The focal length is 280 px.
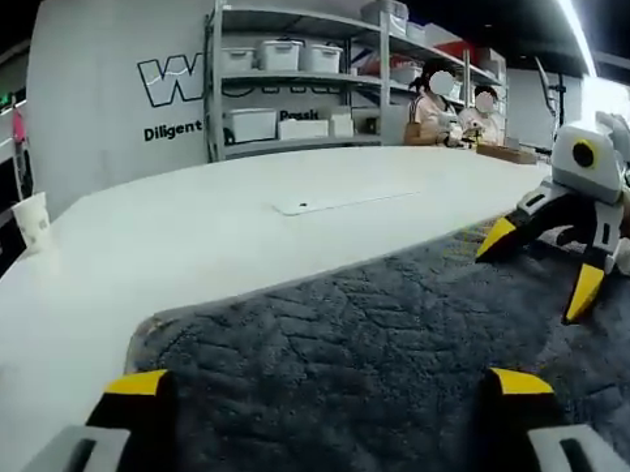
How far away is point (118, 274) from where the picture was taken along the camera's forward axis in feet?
0.67

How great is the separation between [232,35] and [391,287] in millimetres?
2710

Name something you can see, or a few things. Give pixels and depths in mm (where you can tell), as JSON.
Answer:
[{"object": "white table", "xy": [230, 228], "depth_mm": 289}, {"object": "grey towel", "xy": [427, 333], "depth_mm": 133}, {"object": "paper cup", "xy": [31, 217]}]

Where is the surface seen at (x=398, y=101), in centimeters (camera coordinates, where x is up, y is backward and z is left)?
(163.4, -292.1, -97.8)

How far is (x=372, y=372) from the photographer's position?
0.368 ft

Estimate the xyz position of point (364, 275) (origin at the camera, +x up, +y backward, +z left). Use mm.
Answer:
(-28, -191, -35)

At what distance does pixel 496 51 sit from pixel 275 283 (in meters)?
6.29

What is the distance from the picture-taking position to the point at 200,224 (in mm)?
305

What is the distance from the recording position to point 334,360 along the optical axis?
0.12m

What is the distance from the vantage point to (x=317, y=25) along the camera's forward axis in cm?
200.7

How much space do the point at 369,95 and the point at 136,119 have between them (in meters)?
2.48

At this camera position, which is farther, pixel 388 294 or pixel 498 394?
pixel 388 294

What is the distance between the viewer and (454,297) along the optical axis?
15.9 centimetres

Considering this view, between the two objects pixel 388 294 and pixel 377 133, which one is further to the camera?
pixel 377 133

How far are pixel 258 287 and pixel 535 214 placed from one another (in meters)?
0.24

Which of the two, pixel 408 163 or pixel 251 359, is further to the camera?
pixel 408 163

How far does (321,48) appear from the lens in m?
1.86

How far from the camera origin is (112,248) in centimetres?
25.7
